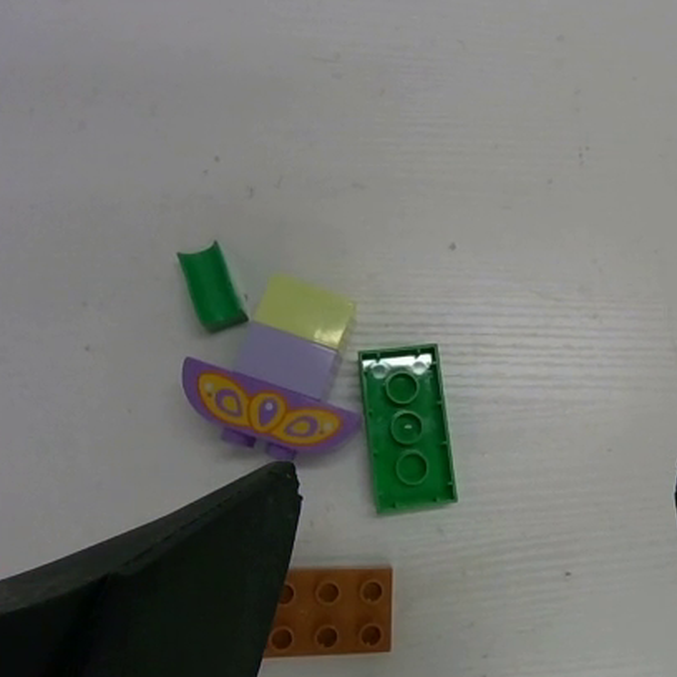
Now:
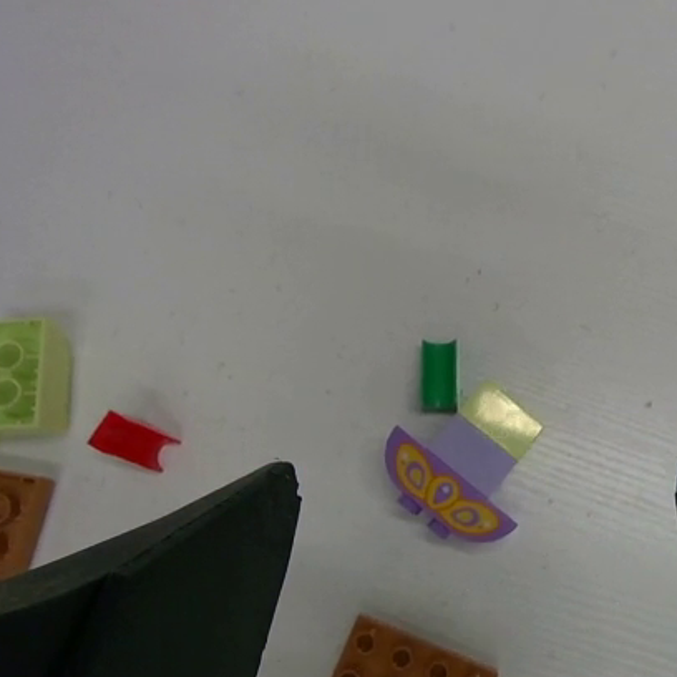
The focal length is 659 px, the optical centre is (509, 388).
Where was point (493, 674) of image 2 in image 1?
[387, 570]
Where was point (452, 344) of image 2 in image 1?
[213, 248]
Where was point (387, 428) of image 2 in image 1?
[175, 363]
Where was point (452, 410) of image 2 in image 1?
[242, 320]
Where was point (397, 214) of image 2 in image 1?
[88, 114]
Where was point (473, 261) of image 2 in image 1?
[205, 145]
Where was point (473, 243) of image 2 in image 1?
[197, 124]
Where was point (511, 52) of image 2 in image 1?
out of view
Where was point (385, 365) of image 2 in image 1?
[145, 295]
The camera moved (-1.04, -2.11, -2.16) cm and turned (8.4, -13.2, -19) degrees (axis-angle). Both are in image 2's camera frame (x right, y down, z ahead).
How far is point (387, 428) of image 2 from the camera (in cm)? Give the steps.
Match in image 1: (175, 363)
Lens distortion: small
Without the rotation = (175, 363) rotated by (-8.4, 13.2, 19) degrees = (356, 382)
Disparity in y = 382 - 428 = -46 px
Pixels from centre = 382 - 388 = -6 px
Depth = (focal length * move down - pixels from centre * move ahead) / disparity = (659 * (-2.11) - (-6) * (-2.16)) / (-46) = (-1390.49 - 12.96) / (-46) = -1403.45 / (-46) = 30.5 cm
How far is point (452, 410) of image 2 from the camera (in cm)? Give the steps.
Match in image 1: (242, 320)
Lens distortion: small
Without the rotation = (242, 320) rotated by (-8.4, 13.2, 19) degrees = (424, 363)
Disparity in y = 363 - 410 = -47 px
Pixels from centre = 363 - 388 = -25 px
Depth = (focal length * move down - pixels from centre * move ahead) / disparity = (659 * (-2.11) - (-25) * (-2.16)) / (-47) = (-1390.49 - 54) / (-47) = -1444.49 / (-47) = 30.7 cm
